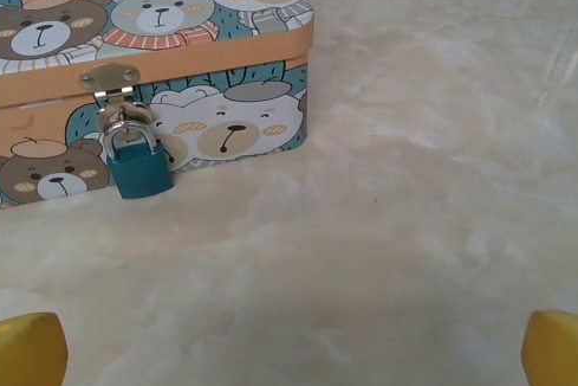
distance from fingertips to the tiny teal-blue padlock at column 138, row 168? No need to be exact. Tell me briefly. Approximately 5 inches.
